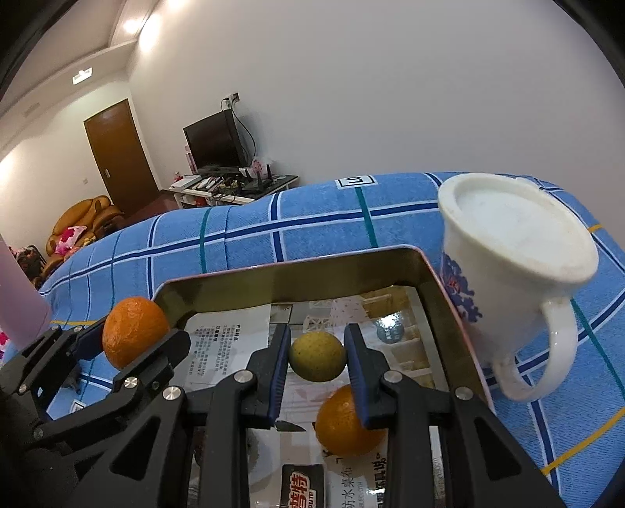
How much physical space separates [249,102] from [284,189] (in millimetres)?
678

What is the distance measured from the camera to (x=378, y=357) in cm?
9.2

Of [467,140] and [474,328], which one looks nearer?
[474,328]

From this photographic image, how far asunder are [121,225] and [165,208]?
0.770 meters

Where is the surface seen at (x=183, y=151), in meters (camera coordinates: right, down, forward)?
(-1.526, -1.358, 2.220)

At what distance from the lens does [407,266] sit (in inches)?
6.35

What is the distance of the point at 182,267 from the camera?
8.28 inches

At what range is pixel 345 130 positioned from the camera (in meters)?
1.051

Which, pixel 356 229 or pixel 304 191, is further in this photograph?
pixel 304 191

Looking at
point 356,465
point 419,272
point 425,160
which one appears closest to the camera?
point 356,465

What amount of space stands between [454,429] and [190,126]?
7.420 ft

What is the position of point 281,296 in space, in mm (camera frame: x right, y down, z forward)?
(-27, 21, 183)

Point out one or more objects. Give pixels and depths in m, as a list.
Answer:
- white mug [512, 274]: 0.069 m
- gold-walled tin tray [297, 281]: 0.172 m
- blue checked cloth [234, 235]: 0.206 m
- small yellow-green fruit [317, 356]: 0.102 m
- larger orange [135, 337]: 0.094 m

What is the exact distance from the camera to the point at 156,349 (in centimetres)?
9.3

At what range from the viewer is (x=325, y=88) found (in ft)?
3.102

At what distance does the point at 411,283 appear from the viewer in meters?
0.170

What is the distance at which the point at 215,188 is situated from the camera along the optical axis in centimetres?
154.6

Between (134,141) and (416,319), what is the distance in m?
4.740
